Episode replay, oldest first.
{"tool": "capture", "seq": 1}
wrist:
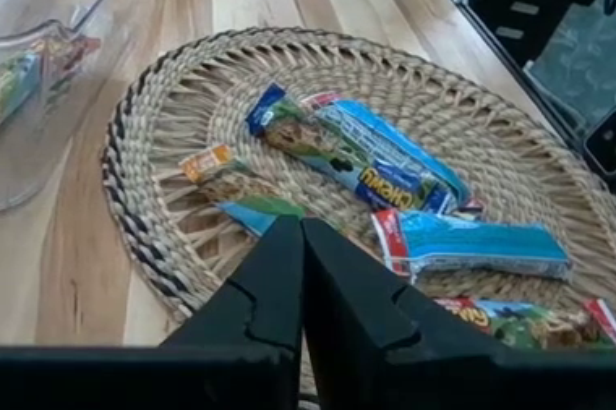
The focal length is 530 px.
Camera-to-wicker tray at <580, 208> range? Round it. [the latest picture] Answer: Close to 35 cm.
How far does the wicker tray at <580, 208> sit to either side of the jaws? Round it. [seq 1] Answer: Maybe 20 cm to the right.
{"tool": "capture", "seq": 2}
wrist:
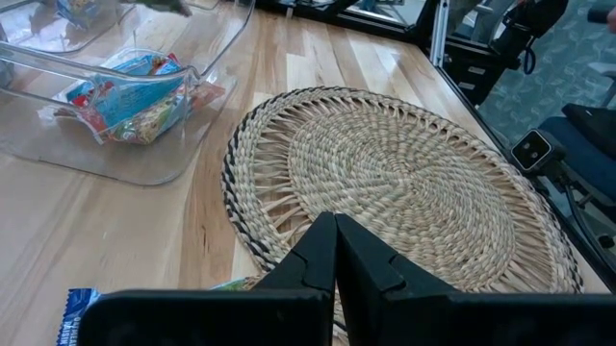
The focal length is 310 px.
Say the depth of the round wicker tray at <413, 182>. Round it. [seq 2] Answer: Estimated at 34 cm.
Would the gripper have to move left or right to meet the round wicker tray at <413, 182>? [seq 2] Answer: Should be right.
